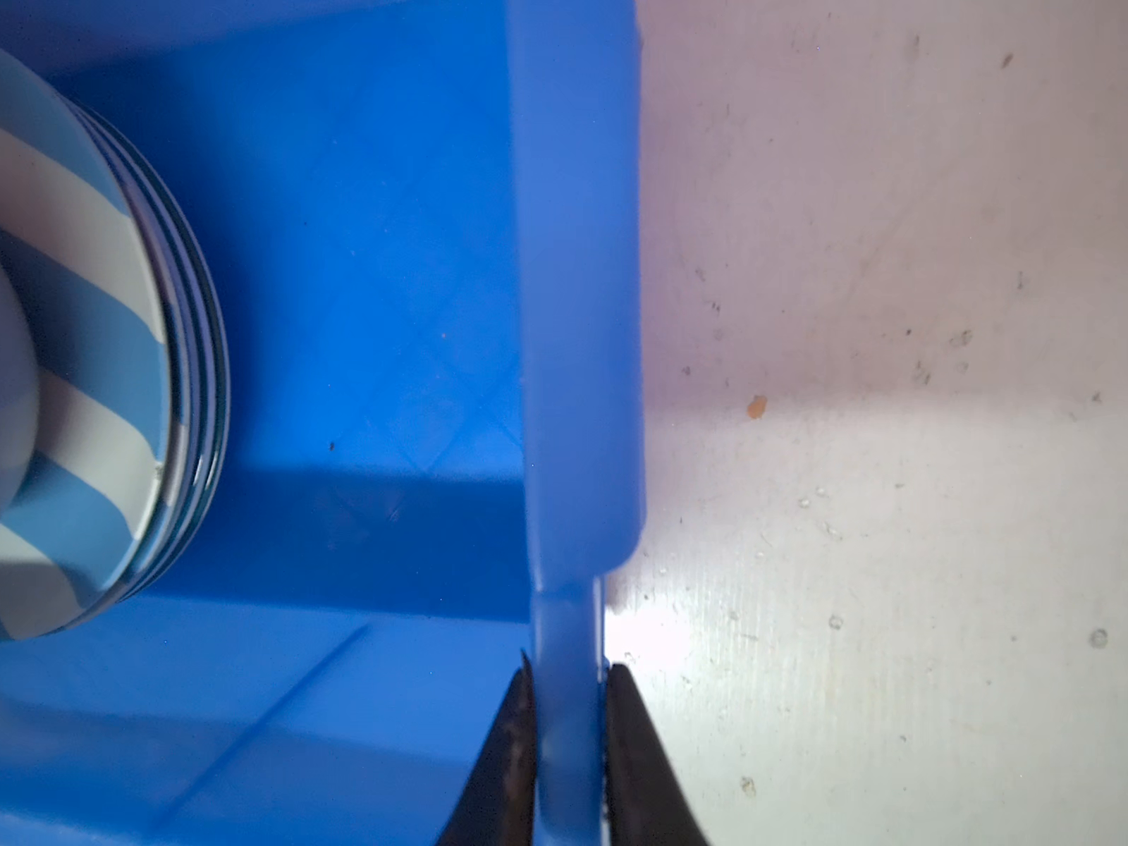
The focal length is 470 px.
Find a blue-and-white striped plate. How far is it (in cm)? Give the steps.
Position in the image: (8, 151)
Endpoints: (46, 84), (46, 632)
Size in pixels = 632 - 84 = 548 px
Real size ≈ 17.7 cm
Distance = focal length · real size / size in pixels = 470 · 17.7 / 548 = 15.2 cm
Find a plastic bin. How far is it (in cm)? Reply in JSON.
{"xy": [403, 189], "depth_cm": 17.0}
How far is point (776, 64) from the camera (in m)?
0.150
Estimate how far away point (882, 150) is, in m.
0.148
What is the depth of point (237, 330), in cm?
18.7
